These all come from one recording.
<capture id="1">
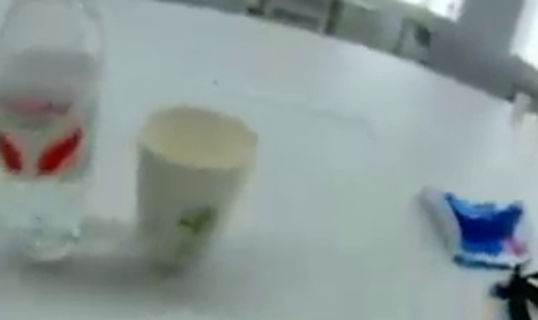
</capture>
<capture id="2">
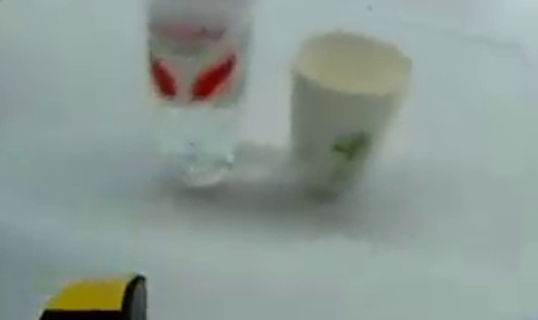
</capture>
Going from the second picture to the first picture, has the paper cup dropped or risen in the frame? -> dropped
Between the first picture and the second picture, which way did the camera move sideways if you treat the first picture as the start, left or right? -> left
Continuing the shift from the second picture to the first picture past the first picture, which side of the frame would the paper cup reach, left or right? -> left
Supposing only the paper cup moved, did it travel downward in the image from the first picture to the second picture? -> no
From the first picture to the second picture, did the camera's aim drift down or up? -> down
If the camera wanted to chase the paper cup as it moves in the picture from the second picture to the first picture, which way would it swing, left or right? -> left
